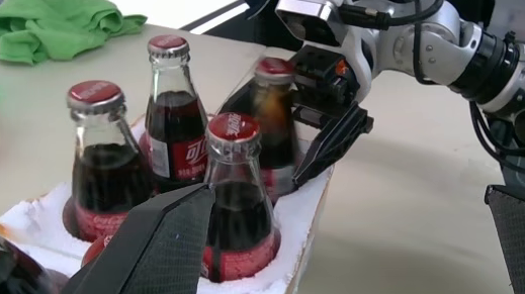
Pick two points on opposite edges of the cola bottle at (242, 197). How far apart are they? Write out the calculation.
Actual span ≈ 9.5 cm
Edge pixels: (241, 277), (245, 115)
Span in the image = √((245 - 241)² + (277 - 115)²) = 162 px
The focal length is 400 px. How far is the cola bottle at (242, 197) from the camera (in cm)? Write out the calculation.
Distance = focal length · actual span / span in the image = 400 · 9.5 / 162 = 23.5 cm
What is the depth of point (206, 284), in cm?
23.0
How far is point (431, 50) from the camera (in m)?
0.332
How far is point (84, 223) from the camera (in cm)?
24.5
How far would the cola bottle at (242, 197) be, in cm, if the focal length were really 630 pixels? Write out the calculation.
Distance = focal length · actual span / span in the image = 630 · 9.5 / 162 = 36.9 cm
